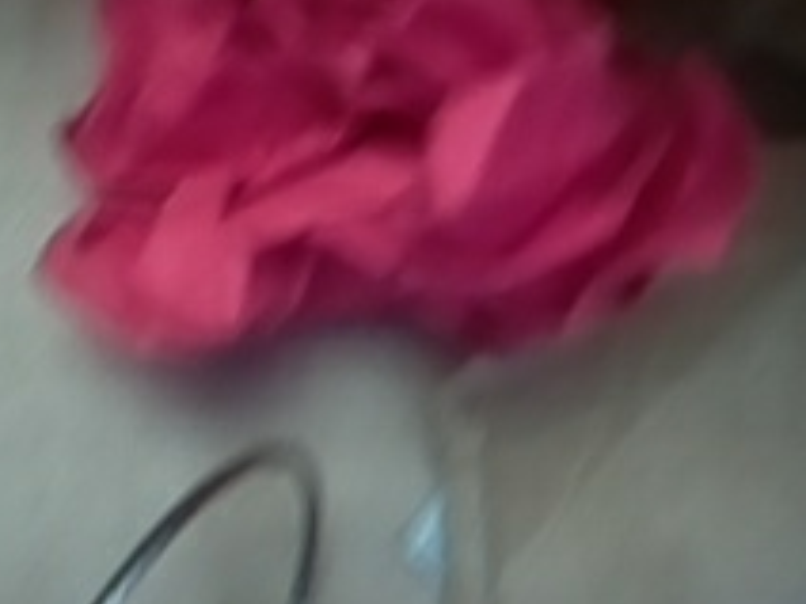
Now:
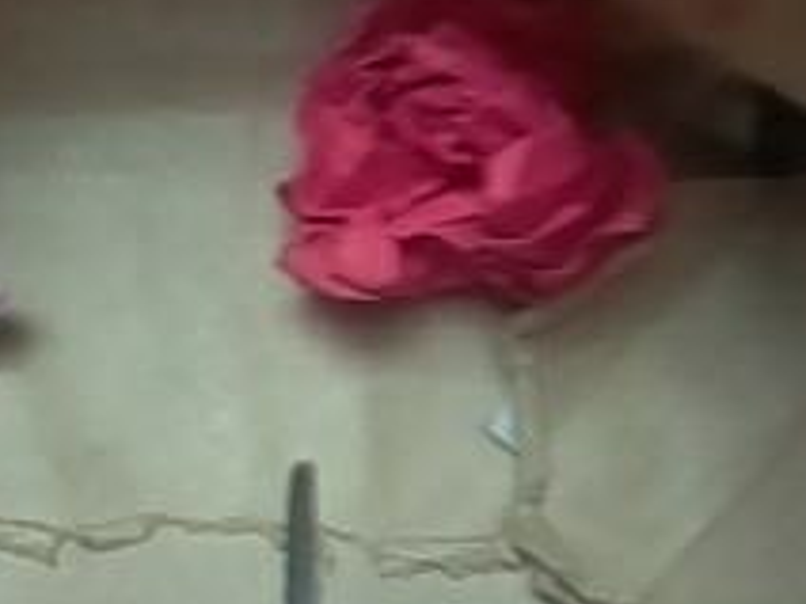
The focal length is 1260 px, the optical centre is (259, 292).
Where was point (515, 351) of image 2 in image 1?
[455, 425]
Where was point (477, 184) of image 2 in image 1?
[406, 148]
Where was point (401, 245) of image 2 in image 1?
[257, 251]
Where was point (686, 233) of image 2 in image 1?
[742, 231]
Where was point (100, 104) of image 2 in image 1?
out of view
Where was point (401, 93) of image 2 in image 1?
out of view
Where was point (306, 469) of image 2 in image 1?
out of view
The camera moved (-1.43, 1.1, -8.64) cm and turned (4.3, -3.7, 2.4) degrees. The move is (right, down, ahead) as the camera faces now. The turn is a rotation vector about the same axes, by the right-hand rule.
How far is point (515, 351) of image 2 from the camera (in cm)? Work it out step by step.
Same point in image 1: (455, 425)
Lens distortion: small
With the camera's turn undone = (455, 425) rotated by (-4.3, 3.7, -2.4) degrees = (549, 514)
Disparity in y = 514 − 351 = 163 px
Pixels from centre = 514 − 292 = 222 px
Depth = (focal length × move down − pixels from centre × move ahead) ÷ disparity = (1260 × 1.1 − 222 × (-8.64)) ÷ 163 = (1386 − (-1918.08)) ÷ 163 = 3304.08 ÷ 163 = 20.3 cm
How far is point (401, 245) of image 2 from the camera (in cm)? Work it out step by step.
Same point in image 1: (257, 251)
Lens distortion: small
With the camera's turn undone = (257, 251) rotated by (-4.3, 3.7, -2.4) degrees = (339, 344)
Disparity in y = 344 − 245 = 99 px
Pixels from centre = 344 − 292 = 52 px
Depth = (focal length × move down − pixels from centre × move ahead) ÷ disparity = (1260 × 1.1 − 52 × (-8.64)) ÷ 99 = (1386 − (-449.28)) ÷ 99 = 1835.28 ÷ 99 = 18.5 cm
